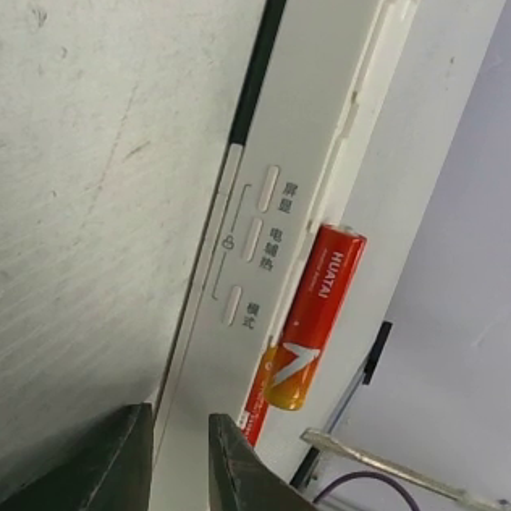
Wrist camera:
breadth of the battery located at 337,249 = 1.1cm
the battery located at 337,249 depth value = 13.9cm
